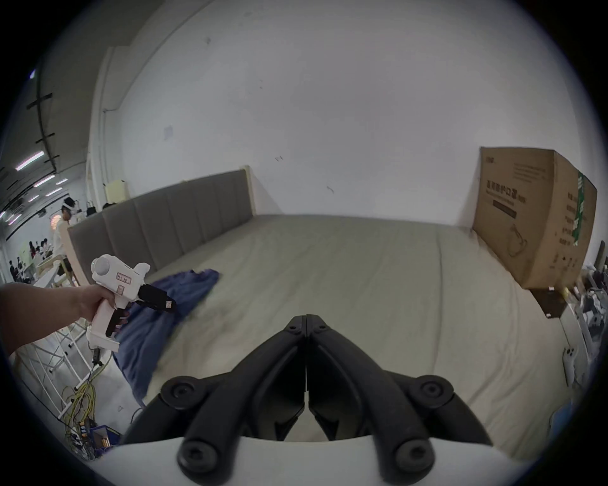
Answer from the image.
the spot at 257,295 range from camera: 19 inches.
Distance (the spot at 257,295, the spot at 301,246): 13 inches.
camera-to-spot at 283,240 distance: 32 inches.
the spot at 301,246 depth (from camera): 30 inches.
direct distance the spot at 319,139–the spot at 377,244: 28 inches.
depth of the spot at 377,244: 28 inches.
